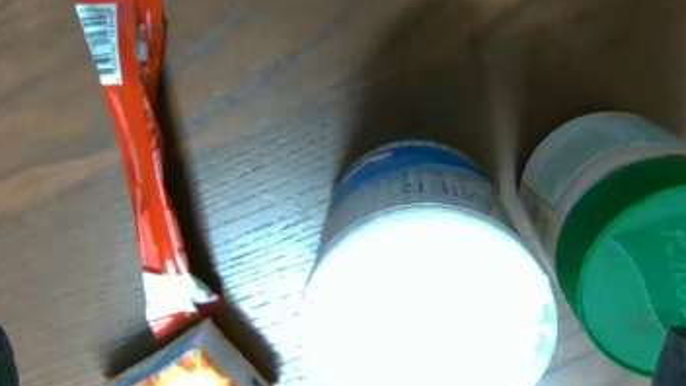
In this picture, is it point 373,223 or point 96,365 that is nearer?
point 373,223

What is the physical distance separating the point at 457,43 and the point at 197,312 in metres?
0.16

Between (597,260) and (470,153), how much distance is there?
89mm

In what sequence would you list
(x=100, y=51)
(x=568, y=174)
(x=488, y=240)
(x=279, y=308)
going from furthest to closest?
(x=279, y=308), (x=100, y=51), (x=568, y=174), (x=488, y=240)

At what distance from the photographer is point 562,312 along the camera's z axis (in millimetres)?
288

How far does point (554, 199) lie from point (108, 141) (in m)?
0.18

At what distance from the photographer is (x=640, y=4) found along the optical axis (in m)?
0.24

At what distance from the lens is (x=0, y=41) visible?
25.9cm

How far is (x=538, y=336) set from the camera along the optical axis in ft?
0.64

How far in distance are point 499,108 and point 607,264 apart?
0.299 ft

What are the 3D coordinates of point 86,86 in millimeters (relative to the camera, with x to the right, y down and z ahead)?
(-109, -45, 264)

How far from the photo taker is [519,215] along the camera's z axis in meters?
0.27

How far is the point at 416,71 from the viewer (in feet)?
0.83

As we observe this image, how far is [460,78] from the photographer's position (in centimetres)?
25.4

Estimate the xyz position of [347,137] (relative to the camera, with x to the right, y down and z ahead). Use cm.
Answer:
(0.2, -2.4, 26.5)

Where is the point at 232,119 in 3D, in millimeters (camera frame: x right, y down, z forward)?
(-47, -31, 266)

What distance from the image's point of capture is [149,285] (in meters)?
0.28

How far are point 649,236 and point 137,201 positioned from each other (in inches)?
7.55

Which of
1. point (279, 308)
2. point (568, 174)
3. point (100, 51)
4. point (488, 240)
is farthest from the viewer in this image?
point (279, 308)

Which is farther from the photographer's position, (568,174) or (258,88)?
(258,88)

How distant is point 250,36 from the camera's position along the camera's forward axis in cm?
25.3

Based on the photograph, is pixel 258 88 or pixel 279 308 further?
pixel 279 308

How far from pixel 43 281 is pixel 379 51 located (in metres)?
0.19
